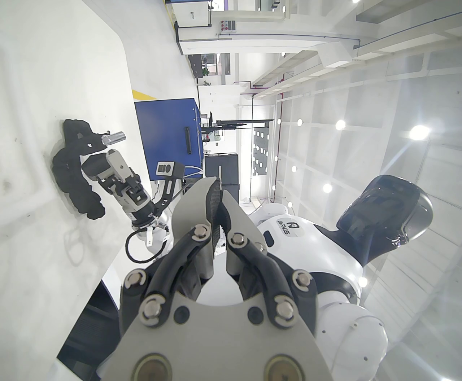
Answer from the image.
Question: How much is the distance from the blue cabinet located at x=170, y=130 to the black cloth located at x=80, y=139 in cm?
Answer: 63.3

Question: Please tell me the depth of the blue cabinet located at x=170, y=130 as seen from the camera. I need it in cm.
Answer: 87.7

